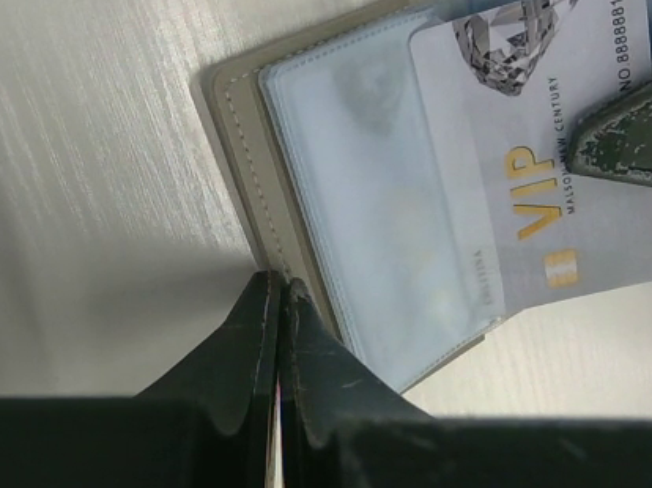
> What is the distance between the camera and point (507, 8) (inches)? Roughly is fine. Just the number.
6
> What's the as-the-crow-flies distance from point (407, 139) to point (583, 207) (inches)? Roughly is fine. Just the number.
2
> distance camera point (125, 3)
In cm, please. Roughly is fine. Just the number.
12
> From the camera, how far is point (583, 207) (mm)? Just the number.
176
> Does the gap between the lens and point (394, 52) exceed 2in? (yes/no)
yes
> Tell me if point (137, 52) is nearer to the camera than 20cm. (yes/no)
yes
